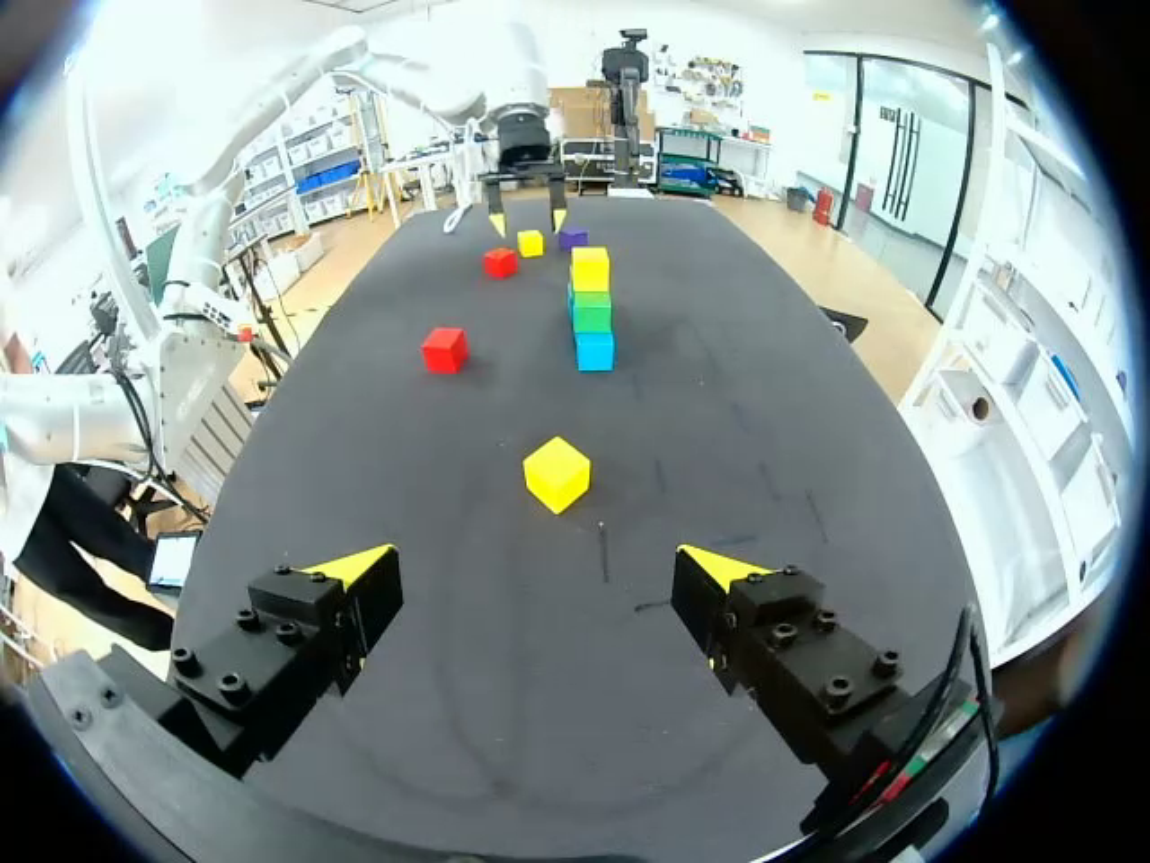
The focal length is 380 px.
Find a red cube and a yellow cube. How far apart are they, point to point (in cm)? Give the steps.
Red cube: at (444, 349), depth ≈ 32.0 cm
Yellow cube: at (557, 471), depth ≈ 22.4 cm
Gap across the image ≈ 13.4 cm
Depth gap = 32.0 - 22.4 = 9.6 cm
Total distance = √(gap across the image² + depth gap²) = √(13.4² + 9.6²) = 16.5 cm
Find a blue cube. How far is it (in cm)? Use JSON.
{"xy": [593, 346], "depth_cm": 31.5}
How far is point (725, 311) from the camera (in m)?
0.390
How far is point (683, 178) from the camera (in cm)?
316.2
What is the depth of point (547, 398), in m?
0.311
